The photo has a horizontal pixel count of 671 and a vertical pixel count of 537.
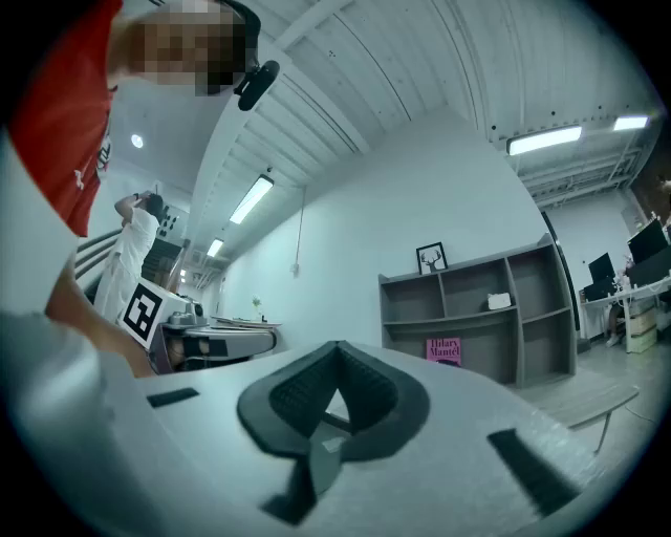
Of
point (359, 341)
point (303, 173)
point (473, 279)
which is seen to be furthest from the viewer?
point (303, 173)

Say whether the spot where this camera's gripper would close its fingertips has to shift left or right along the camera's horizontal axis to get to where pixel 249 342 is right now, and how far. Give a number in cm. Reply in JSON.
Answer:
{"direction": "left", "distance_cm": 9.1}

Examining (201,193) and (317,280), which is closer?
(317,280)

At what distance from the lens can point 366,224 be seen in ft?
4.015

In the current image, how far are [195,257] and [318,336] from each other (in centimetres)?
570.2

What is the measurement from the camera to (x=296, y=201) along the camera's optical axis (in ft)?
7.374

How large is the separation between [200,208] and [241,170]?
1350 mm

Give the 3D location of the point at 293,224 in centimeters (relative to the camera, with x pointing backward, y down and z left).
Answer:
(-206.7, -54.0, 61.3)

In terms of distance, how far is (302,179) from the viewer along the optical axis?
216.2 cm

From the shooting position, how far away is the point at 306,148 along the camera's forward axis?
1.718m

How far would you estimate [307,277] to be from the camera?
5.025 feet

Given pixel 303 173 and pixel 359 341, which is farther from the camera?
pixel 303 173

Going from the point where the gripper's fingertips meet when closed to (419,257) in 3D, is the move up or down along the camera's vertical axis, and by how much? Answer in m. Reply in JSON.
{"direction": "up", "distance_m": 0.095}

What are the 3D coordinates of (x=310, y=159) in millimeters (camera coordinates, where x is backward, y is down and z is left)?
(-1846, -1377, 361)

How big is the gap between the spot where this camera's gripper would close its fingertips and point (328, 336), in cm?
116.3

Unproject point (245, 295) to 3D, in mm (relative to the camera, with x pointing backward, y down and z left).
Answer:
(-2545, 538, 1633)

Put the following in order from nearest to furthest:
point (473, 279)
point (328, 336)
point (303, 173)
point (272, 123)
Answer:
point (473, 279) < point (328, 336) < point (272, 123) < point (303, 173)

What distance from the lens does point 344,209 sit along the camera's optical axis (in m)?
1.459

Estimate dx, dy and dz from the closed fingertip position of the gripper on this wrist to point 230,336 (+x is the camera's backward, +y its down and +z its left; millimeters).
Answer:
(-36, 24, 109)

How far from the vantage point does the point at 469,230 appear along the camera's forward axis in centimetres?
71.5

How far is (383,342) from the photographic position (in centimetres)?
73.5

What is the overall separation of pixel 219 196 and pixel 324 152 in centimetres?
202.2

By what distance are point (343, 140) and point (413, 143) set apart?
87.4 centimetres

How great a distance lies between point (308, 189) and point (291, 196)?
463mm

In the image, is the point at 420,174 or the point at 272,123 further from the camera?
the point at 272,123

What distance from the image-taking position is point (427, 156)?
1.002m

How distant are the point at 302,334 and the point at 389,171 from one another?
5.352ft
